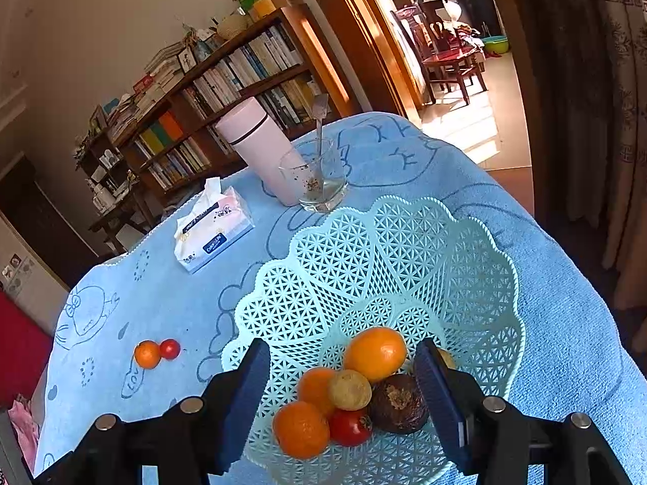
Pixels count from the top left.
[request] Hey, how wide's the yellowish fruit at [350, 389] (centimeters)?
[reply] About 2.6 centimeters, judging by the image.
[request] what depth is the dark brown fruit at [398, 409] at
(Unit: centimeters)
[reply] Roughly 16.9 centimeters.
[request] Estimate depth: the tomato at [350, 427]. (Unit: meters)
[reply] 0.172 meters, roughly.
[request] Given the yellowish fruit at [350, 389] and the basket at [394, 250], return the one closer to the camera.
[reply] Going with the yellowish fruit.
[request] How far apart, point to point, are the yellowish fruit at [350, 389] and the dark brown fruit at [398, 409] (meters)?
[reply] The distance is about 0.032 meters.
